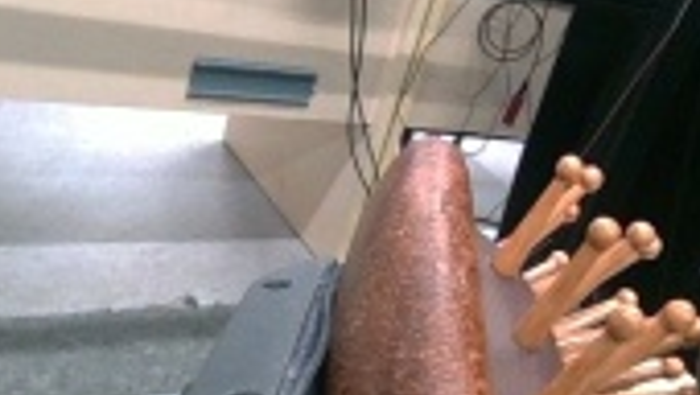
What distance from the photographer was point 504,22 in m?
1.58

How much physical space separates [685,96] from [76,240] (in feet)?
3.42

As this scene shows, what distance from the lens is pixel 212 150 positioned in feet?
6.76

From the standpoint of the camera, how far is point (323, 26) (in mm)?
1444

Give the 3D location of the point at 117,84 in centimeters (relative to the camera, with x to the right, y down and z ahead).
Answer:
(-33.6, -16.2, 136.5)

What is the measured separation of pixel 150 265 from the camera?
5.218 ft

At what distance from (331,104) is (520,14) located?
375 millimetres

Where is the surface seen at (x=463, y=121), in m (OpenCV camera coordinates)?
(0.215, -0.140, 1.678)

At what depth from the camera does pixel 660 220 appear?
143.7 centimetres

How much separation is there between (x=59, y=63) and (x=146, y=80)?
12.5 centimetres

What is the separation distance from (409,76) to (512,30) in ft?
0.69

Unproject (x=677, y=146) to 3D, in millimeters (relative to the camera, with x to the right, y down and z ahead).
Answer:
(516, -81, 1378)

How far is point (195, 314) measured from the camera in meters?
1.50

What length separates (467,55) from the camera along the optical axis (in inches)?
62.78

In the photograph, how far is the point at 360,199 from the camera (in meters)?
1.69

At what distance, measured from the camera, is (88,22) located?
1.29m

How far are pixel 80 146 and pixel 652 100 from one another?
115.7 centimetres
